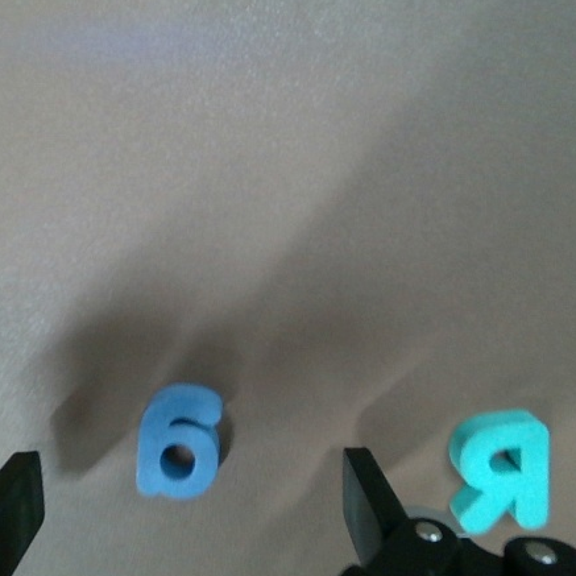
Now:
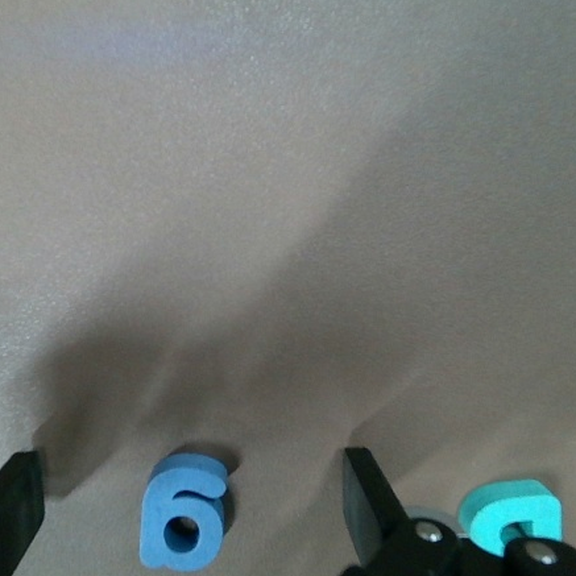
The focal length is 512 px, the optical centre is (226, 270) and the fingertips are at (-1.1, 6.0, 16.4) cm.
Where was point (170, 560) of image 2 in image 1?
[166, 488]
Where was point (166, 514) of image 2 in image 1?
[162, 442]
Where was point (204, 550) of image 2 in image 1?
[200, 477]
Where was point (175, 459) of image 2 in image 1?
[172, 388]
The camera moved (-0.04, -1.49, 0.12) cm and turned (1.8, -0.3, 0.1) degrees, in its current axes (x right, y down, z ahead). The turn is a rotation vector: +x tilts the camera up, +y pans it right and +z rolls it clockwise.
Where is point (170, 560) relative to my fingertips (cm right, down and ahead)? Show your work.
Match in image 1: (166, 488)
Lens distortion: small
Without the rotation = (166, 488) rotated by (-1.8, 0.3, -0.1) degrees = (168, 507)
Parallax in y = 507 - 560 = -53 px
Pixels from centre = 507 - 270 = 237 px
Depth = (focal length * move down - pixels from centre * move ahead) / parallax = (512 * (-1.49) - 237 * 0.12) / (-53) = (-762.88 - 28.44) / (-53) = -791.32 / (-53) = 14.9 cm
Right of the camera = (x - centre x) * depth / focal length = (170 - 226) * 14.9 / 512 = -1.6 cm
Down from the camera = (y - centre y) * depth / focal length = (560 - 270) * 14.9 / 512 = 8.4 cm
From the fingertips = (right, down, depth) - fingertips = (-1.6, 8.4, 14.9) - (-1.1, 6.0, 16.4) = (-0.5, 2.4, -1.5) cm
Between the fingers? no
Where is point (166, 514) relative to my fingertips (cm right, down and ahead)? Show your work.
Match in image 1: (162, 442)
Lens distortion: small
Without the rotation = (162, 442) rotated by (-1.8, 0.3, -0.1) degrees = (164, 460)
Parallax in y = 460 - 514 = -54 px
Pixels from centre = 460 - 270 = 190 px
Depth = (focal length * move down - pixels from centre * move ahead) / parallax = (512 * (-1.49) - 190 * 0.12) / (-54) = (-762.88 - 22.8) / (-54) = -785.68 / (-54) = 14.5 cm
Right of the camera = (x - centre x) * depth / focal length = (166 - 226) * 14.5 / 512 = -1.7 cm
Down from the camera = (y - centre y) * depth / focal length = (514 - 270) * 14.5 / 512 = 6.9 cm
From the fingertips = (right, down, depth) - fingertips = (-1.7, 6.9, 14.5) - (-1.1, 6.0, 16.4) = (-0.6, 0.9, -1.9) cm
Between the fingers? yes
